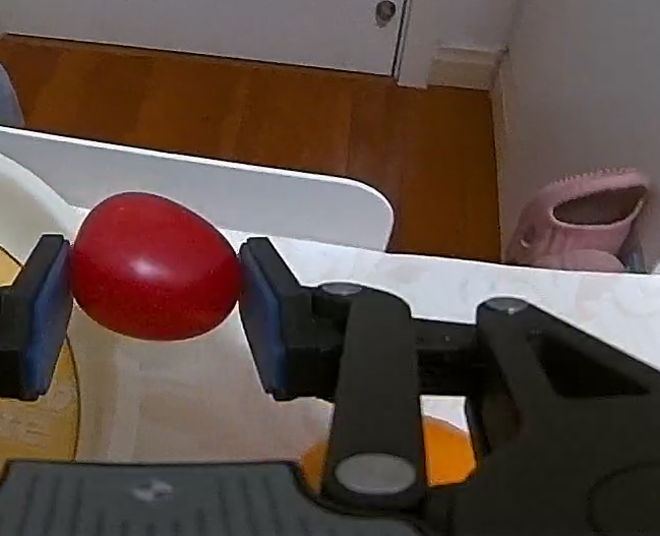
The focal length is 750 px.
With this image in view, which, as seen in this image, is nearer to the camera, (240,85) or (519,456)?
(519,456)

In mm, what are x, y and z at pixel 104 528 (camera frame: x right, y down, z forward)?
(-16, 21, 56)

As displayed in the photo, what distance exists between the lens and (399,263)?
0.881ft

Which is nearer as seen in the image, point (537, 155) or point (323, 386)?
point (323, 386)

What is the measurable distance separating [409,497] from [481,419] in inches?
1.28

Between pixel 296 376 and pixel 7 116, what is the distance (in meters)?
0.84

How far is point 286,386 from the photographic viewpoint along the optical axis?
0.11 metres

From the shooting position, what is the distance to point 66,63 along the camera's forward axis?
1345mm

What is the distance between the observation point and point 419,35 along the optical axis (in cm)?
128.6

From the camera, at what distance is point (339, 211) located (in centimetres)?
25.4

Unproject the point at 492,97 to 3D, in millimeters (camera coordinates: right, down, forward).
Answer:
(307, -300, 1363)

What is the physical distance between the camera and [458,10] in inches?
49.01

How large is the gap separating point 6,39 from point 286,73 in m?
0.57

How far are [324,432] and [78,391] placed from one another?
0.08m

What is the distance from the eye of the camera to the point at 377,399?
0.08 meters

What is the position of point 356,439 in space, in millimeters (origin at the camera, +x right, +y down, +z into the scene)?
(3, 17, 72)

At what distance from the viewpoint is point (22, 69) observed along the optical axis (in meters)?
1.33

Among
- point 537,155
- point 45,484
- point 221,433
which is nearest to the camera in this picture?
point 45,484

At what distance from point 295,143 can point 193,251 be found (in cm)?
119.2

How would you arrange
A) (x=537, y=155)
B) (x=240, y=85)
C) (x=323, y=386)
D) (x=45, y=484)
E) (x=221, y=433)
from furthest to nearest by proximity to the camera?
(x=240, y=85) → (x=537, y=155) → (x=221, y=433) → (x=323, y=386) → (x=45, y=484)

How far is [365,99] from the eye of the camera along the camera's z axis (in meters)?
1.37

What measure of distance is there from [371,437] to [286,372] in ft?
0.11

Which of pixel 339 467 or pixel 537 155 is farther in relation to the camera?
pixel 537 155
